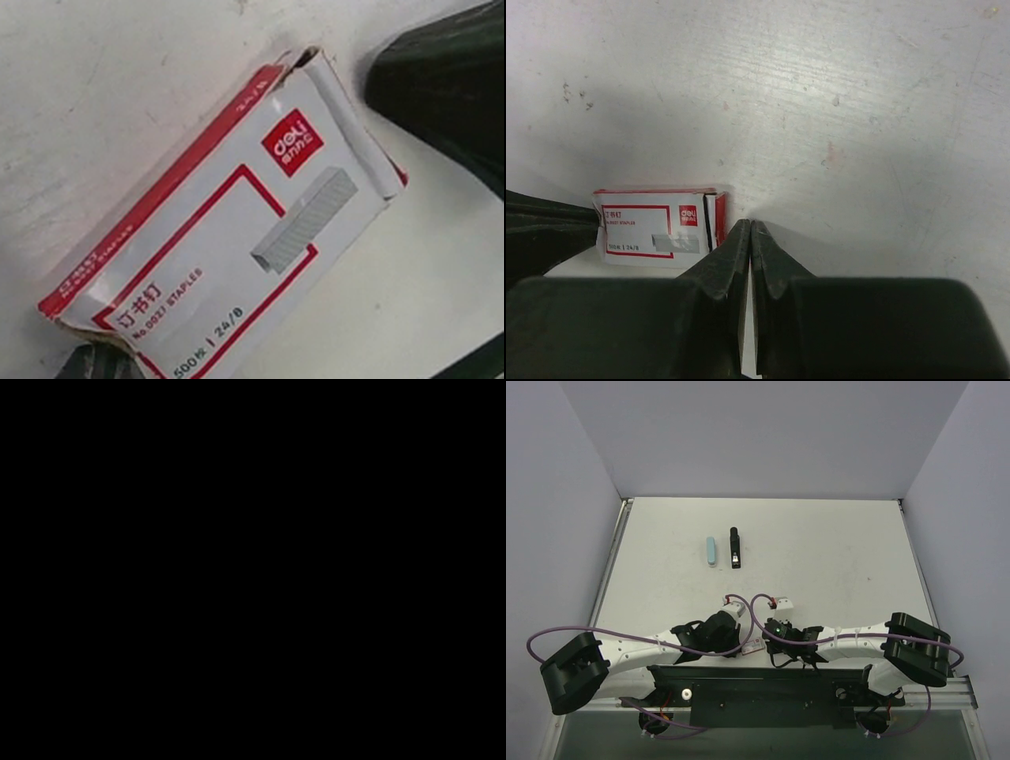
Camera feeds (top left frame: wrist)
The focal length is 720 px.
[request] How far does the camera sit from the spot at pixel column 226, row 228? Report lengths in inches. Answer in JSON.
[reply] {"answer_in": 5.6}
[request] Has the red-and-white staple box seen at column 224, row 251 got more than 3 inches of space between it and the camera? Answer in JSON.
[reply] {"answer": true}
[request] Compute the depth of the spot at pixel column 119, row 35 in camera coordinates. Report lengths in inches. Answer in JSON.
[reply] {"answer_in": 5.4}
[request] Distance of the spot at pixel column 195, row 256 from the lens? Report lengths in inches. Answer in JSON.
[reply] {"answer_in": 5.5}
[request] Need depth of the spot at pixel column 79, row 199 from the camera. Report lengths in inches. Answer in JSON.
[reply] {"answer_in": 5.4}
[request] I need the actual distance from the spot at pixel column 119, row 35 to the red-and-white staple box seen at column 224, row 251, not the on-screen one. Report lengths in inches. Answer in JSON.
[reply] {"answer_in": 1.8}
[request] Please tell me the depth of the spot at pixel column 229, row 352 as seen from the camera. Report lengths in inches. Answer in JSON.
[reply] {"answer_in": 5.7}
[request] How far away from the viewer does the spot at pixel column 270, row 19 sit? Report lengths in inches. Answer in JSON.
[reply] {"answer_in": 6.0}
